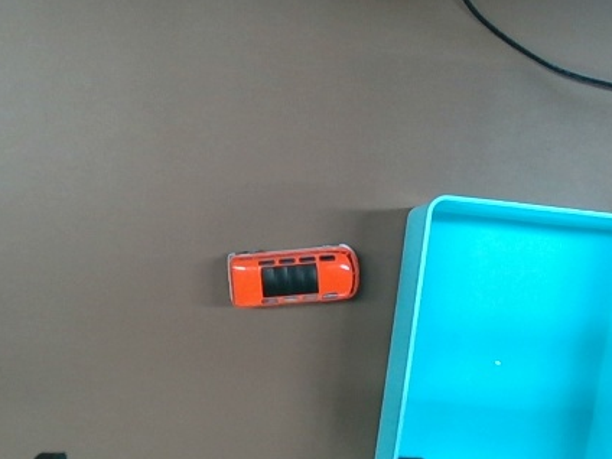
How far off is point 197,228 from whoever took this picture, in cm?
54
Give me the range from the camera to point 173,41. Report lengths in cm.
54
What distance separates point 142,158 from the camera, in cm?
54
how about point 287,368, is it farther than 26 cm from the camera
Yes.
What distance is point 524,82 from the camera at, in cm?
56
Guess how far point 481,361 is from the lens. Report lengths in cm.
56
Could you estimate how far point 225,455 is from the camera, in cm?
55
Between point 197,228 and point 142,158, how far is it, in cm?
9
